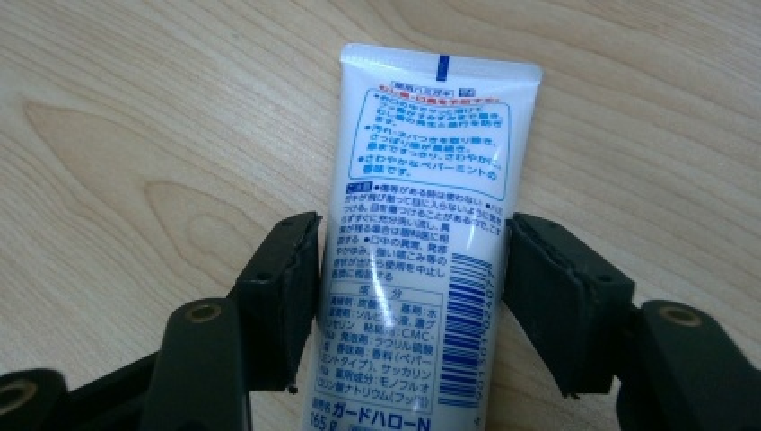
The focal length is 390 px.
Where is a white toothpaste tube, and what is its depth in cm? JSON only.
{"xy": [431, 153], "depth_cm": 10.2}
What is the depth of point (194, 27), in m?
0.137
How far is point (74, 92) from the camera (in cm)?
13.5
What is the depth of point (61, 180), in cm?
12.8
